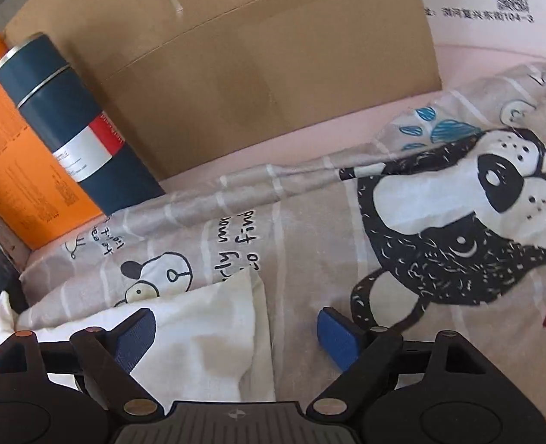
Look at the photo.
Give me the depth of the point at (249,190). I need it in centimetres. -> About 23.8 cm
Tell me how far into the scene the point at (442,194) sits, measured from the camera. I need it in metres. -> About 0.162 m
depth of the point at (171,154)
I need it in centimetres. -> About 34.0 cm
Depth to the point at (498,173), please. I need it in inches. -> About 6.0 in
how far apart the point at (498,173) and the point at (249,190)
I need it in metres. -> About 0.173 m
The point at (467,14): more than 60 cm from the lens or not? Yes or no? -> No
